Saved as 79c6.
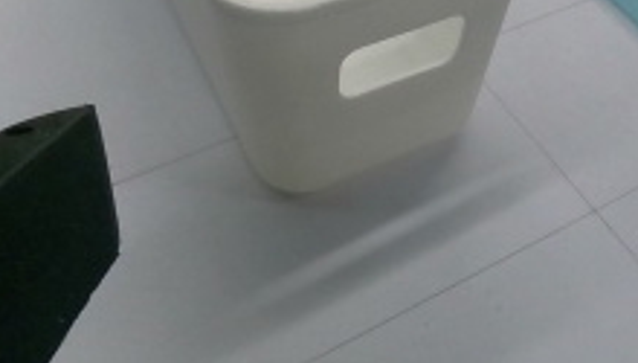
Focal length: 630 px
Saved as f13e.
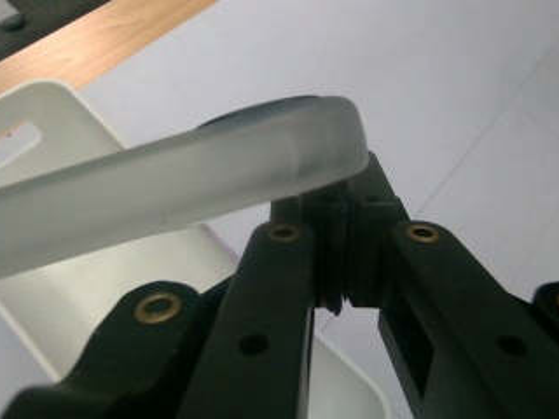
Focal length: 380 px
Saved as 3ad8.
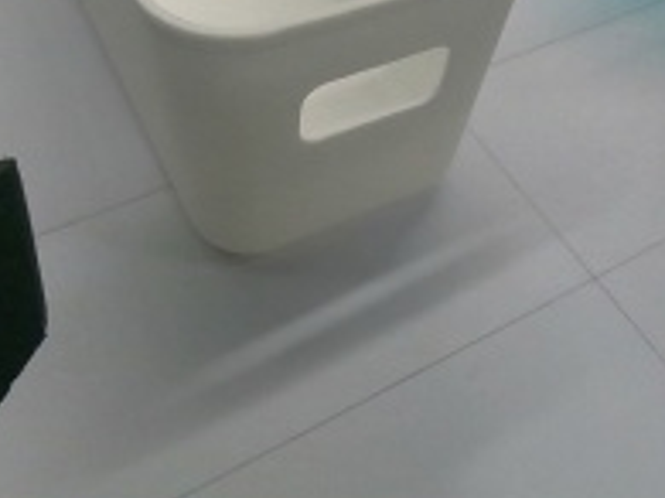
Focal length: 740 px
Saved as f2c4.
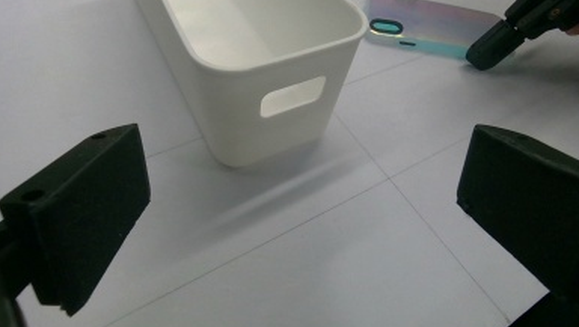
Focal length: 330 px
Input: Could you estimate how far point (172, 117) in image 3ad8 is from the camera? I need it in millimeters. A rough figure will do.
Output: In camera coordinates, point (172, 117) in image 3ad8 has a depth of 179 millimetres.
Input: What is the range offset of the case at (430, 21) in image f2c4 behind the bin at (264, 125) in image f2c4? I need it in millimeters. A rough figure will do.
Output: The distance from the camera to the case at (430, 21) in image f2c4 minus the distance to the bin at (264, 125) in image f2c4 comes out to 159 millimetres.
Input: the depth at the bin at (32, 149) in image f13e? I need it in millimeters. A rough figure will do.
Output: Looking through the camera, the bin at (32, 149) in image f13e is about 262 millimetres away.
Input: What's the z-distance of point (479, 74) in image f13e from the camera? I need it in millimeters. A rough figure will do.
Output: The depth of point (479, 74) in image f13e is 378 millimetres.
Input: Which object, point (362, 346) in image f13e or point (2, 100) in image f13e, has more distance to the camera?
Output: Of the pair point (362, 346) in image f13e and point (2, 100) in image f13e, the one farther out is point (362, 346) in image f13e.
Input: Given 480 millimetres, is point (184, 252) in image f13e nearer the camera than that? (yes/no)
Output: Yes.
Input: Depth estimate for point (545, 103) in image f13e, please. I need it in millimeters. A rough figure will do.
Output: Point (545, 103) in image f13e appears at a camera distance of 365 millimetres.
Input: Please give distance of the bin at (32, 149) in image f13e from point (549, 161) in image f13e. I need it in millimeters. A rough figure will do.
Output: The estimated distance from point (549, 161) in image f13e to the bin at (32, 149) in image f13e is 423 millimetres.
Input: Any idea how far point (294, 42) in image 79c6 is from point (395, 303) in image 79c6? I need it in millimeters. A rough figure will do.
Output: A straight line from point (294, 42) in image 79c6 to point (395, 303) in image 79c6 would be 95 millimetres long.
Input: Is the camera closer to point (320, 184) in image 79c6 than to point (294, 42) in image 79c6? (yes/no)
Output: No.
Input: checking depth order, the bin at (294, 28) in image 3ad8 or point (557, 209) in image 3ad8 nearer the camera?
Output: Out of the bin at (294, 28) in image 3ad8 and point (557, 209) in image 3ad8, closest to the camera is the bin at (294, 28) in image 3ad8.
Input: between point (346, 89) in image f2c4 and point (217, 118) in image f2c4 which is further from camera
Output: In terms of distance to the camera, between point (346, 89) in image f2c4 and point (217, 118) in image f2c4 the larger belongs to point (346, 89) in image f2c4.
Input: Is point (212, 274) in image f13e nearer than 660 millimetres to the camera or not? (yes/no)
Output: Yes.
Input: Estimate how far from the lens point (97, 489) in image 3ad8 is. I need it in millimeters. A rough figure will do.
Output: Along the camera's viewing axis, point (97, 489) in image 3ad8 is 188 millimetres out.
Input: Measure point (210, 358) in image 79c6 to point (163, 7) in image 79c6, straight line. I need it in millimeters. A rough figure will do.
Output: The vector from point (210, 358) in image 79c6 to point (163, 7) in image 79c6 has a length of 167 millimetres.
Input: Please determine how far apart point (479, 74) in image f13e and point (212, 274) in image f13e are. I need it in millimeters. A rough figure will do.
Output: A straight line from point (479, 74) in image f13e to point (212, 274) in image f13e would be 332 millimetres long.
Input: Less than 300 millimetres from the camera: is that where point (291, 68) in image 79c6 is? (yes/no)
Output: Yes.
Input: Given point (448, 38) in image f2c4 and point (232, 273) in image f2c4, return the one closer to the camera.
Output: Of point (448, 38) in image f2c4 and point (232, 273) in image f2c4, the one in front from the camera's view is point (232, 273) in image f2c4.
